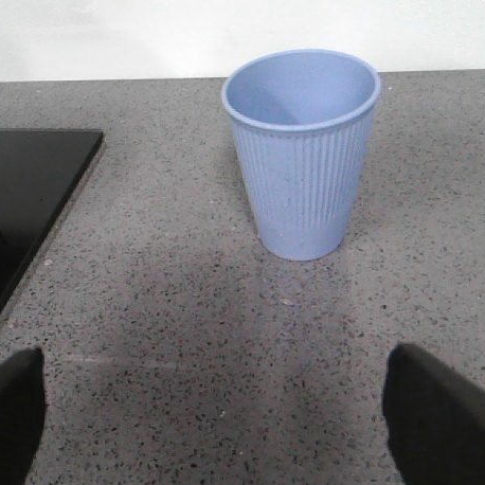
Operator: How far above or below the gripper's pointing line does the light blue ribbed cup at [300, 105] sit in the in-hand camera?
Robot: That's 3.9 cm up, gripper frame.
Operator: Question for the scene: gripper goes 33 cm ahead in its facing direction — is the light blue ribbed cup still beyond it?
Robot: no
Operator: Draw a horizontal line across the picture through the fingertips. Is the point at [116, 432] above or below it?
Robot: The point at [116, 432] appears below the fingertips in the picture.
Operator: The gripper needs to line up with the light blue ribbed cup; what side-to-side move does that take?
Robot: About 5.1 cm to the right.
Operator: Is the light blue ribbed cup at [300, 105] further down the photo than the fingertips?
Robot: No.
